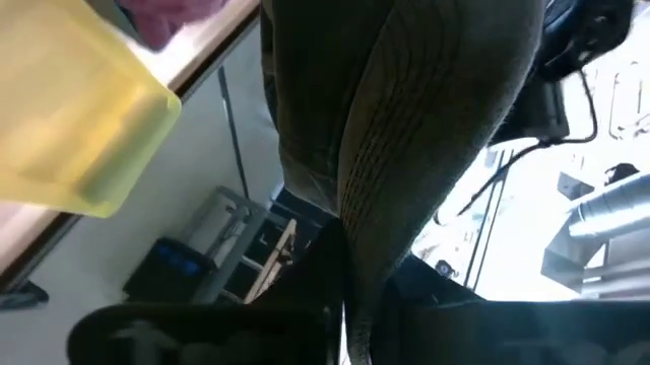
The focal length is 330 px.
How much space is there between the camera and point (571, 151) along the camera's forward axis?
235.1cm

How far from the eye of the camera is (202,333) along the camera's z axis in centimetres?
3.3

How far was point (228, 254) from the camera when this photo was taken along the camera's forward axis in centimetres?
296.5

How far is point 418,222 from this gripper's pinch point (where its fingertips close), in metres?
0.04

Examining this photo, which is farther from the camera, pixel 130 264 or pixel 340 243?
pixel 130 264

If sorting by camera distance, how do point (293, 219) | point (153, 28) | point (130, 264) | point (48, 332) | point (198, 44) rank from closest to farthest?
1. point (153, 28)
2. point (198, 44)
3. point (48, 332)
4. point (130, 264)
5. point (293, 219)

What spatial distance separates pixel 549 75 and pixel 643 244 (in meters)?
2.06

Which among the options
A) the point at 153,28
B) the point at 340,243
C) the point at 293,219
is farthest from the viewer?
the point at 293,219

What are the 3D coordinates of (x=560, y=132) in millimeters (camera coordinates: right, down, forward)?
(228, -48, 316)

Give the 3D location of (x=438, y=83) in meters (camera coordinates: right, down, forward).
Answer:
(0.027, -0.023, 0.077)

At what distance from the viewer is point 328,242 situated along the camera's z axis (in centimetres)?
8.5

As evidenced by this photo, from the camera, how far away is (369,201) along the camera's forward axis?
0.09 m

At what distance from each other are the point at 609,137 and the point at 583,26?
8.213 feet

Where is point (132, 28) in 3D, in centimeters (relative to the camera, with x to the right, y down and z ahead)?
(-20.0, -16.1, 34.3)

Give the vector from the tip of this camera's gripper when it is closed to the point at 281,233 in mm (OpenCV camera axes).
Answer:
(-417, 482, 3110)

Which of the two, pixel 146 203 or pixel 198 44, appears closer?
pixel 198 44

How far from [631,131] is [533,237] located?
909mm

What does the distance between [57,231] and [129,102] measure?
0.20 meters

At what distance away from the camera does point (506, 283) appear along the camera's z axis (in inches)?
99.43

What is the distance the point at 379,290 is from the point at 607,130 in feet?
9.43

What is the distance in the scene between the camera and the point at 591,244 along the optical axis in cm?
200.8

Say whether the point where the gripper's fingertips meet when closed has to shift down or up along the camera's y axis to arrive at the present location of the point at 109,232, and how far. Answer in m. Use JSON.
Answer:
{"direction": "down", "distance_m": 0.290}

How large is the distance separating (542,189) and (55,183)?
9.401ft

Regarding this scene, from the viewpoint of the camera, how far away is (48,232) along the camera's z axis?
17.26 inches

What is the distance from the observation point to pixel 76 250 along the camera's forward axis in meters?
1.81

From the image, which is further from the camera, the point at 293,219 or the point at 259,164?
the point at 259,164

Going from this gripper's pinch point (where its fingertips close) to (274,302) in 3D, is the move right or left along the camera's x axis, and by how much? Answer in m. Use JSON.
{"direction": "left", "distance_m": 0.019}
